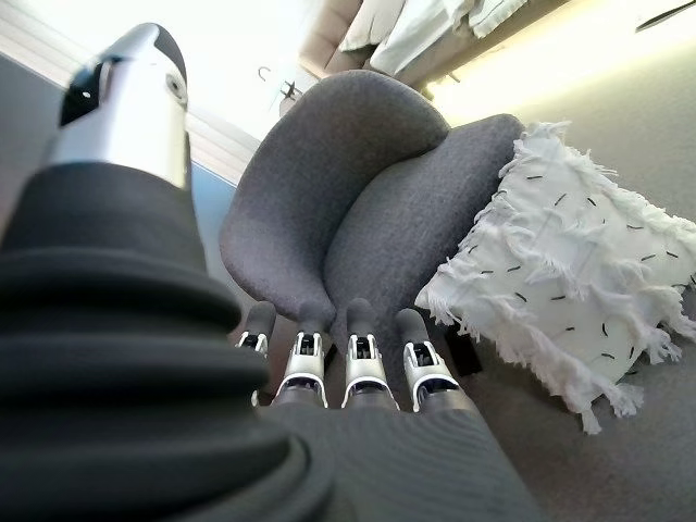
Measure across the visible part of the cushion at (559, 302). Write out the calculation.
True size: about 36.9 cm
Opposite edges: (515, 364), (639, 195)
Apparent size = sqrt((639 - 515)^2 + (364 - 195)^2) = 210 px
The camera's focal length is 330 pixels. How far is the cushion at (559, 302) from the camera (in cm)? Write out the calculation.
Distance = focal length * true size / apparent size = 330 * 36.9 / 210 = 58.0 cm
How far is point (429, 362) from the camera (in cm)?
10.4
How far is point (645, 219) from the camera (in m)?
0.58
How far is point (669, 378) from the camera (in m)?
0.59
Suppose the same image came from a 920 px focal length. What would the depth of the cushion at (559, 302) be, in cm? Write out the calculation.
Distance = focal length * true size / apparent size = 920 * 36.9 / 210 = 161.7 cm
